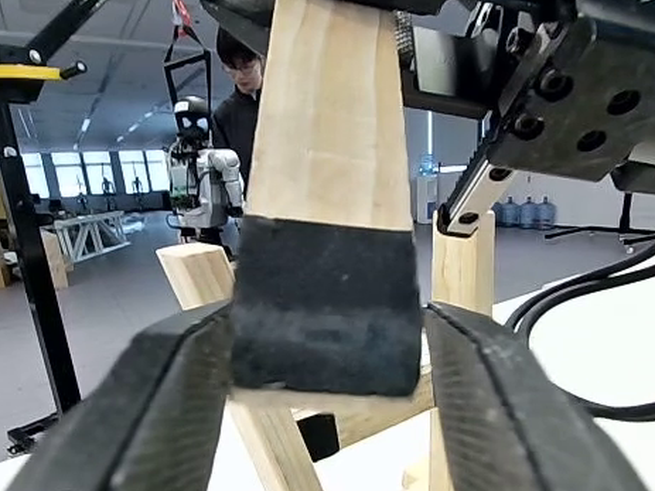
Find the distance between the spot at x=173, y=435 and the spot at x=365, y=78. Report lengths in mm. About 101 millimetres.
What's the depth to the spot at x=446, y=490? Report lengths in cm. About 26.6 centimetres.
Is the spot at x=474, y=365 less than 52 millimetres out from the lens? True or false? False.
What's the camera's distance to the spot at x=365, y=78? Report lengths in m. About 0.123 metres.
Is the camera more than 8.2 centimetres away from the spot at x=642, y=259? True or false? True.
